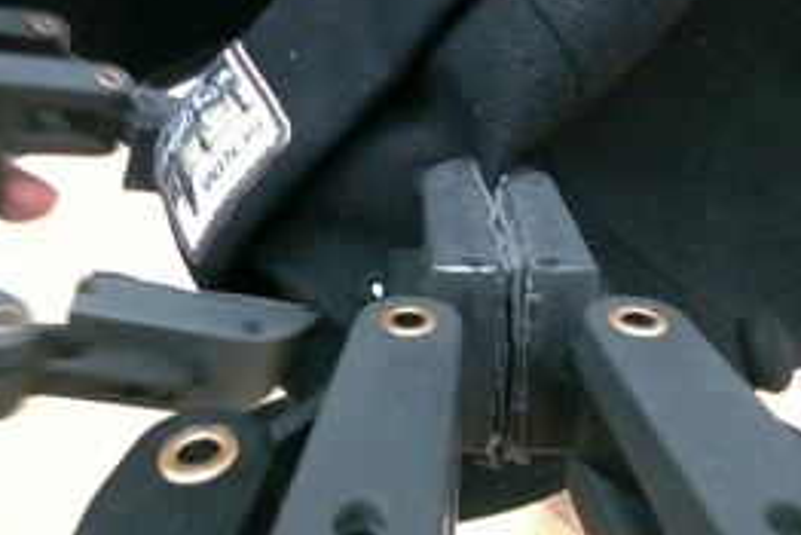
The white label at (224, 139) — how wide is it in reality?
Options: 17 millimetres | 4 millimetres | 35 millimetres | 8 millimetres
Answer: 35 millimetres
